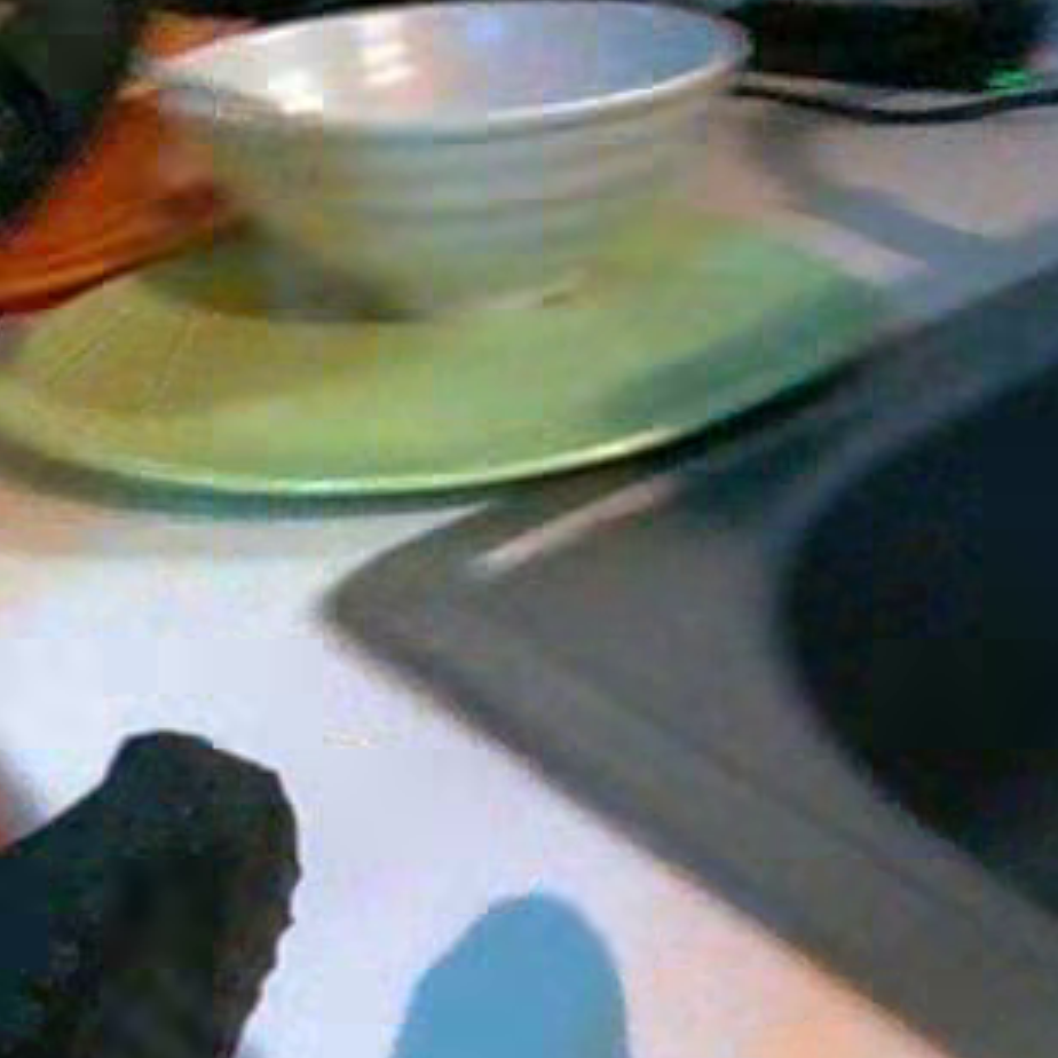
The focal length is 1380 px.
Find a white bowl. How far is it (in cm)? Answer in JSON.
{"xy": [455, 125], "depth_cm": 32.2}
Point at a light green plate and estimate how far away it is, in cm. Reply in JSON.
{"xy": [448, 372], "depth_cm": 35.5}
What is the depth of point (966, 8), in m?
0.585
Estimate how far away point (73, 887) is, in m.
0.074
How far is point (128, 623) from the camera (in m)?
0.276
